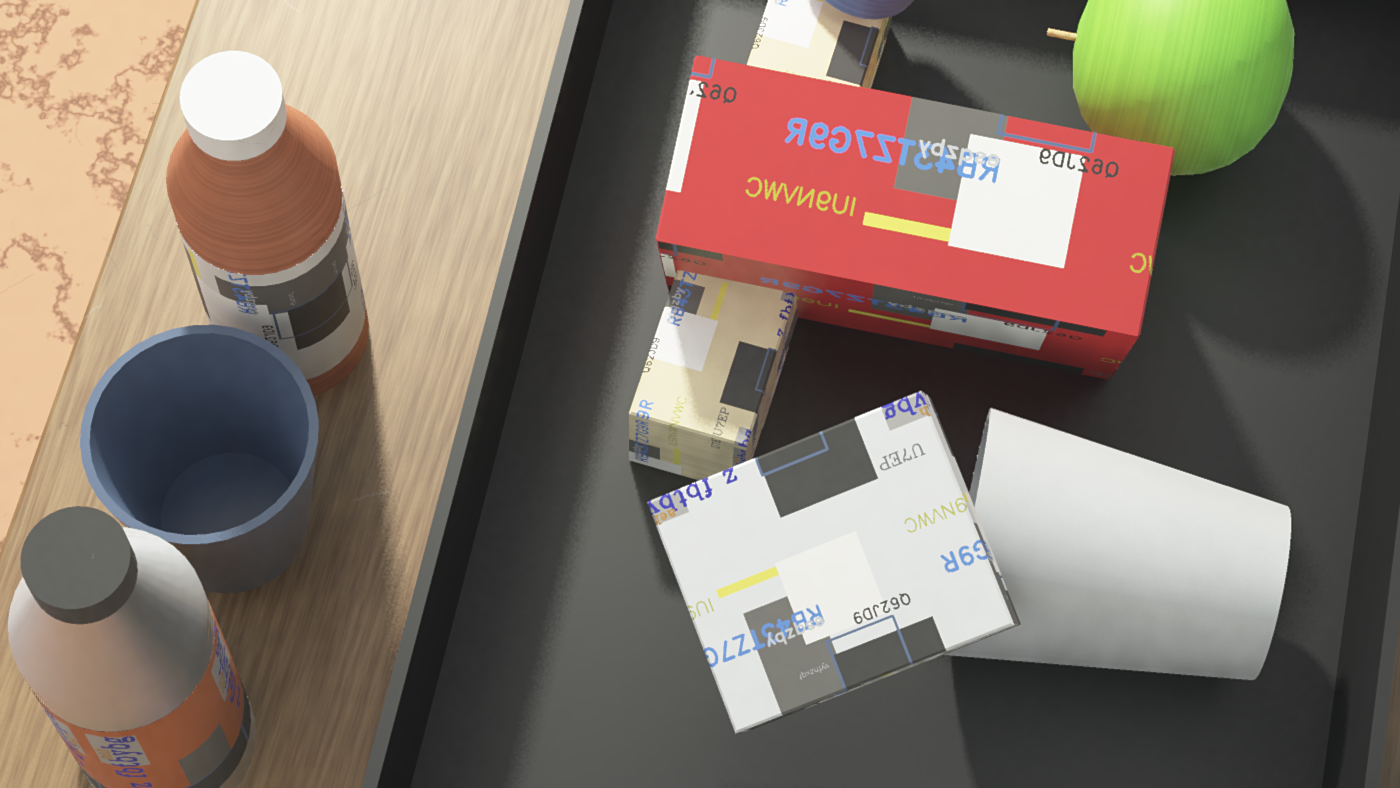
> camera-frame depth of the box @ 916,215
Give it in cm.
I'd say 94.0 cm.
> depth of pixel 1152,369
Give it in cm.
I'd say 101.9 cm.
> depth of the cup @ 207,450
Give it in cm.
I'd say 99.4 cm.
